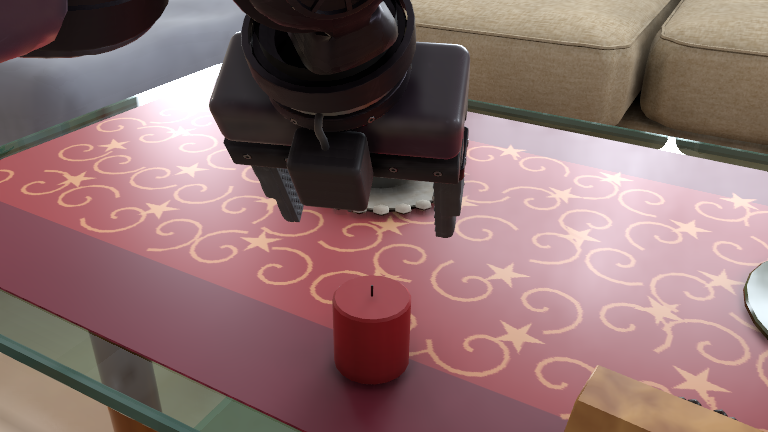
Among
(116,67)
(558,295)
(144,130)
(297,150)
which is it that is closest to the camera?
(297,150)

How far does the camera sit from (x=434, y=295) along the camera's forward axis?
494 millimetres

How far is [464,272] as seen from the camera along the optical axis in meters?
0.52

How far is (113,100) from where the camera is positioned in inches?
43.02

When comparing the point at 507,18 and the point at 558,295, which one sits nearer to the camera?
the point at 558,295

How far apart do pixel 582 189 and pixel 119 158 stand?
1.533 feet

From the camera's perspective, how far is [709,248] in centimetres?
55.6

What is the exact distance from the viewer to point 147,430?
604 millimetres

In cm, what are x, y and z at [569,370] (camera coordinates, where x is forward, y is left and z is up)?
(42.6, -11.7, -9.8)

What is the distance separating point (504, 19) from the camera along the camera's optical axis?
1215mm

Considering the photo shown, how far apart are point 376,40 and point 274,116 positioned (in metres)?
0.07

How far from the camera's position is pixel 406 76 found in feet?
0.92

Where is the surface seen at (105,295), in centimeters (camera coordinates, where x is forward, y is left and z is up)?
(48.9, 20.2, -5.8)

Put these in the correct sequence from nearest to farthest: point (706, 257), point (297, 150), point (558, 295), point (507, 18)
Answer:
point (297, 150)
point (558, 295)
point (706, 257)
point (507, 18)

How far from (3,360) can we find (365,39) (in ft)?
3.56

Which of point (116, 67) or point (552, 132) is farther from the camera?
point (116, 67)

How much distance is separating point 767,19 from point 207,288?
1138 mm

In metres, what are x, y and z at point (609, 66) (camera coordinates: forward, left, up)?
(1.114, -0.372, 0.247)

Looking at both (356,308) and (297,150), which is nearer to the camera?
(297,150)

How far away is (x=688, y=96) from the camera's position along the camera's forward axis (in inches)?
45.96

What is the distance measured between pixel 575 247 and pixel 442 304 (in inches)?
5.53

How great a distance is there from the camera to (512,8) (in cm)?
125.7

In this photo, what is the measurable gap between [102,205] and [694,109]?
3.248ft
